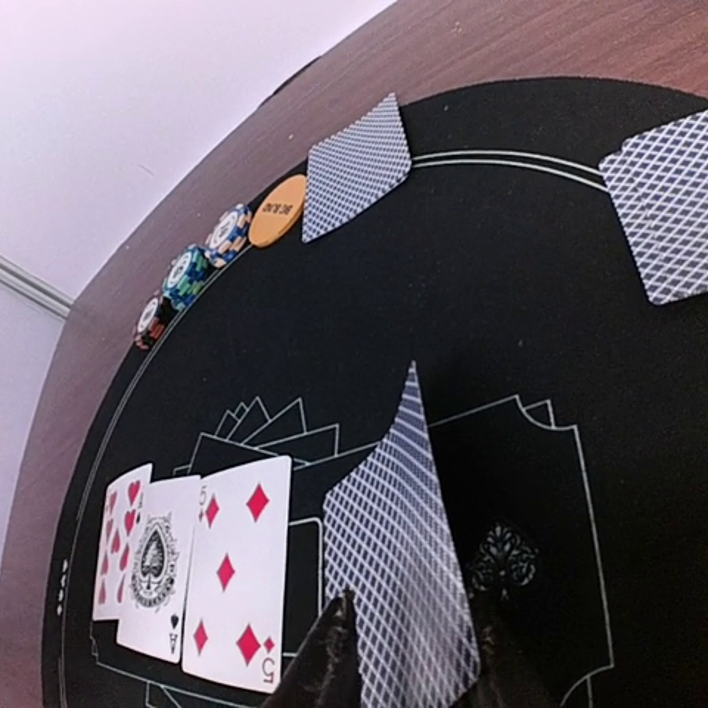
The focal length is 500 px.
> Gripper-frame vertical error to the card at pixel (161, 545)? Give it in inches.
down by 3.0 in
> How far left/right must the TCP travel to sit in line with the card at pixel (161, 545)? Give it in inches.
left by 4.4 in
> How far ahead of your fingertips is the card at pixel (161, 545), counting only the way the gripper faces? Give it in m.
0.086 m
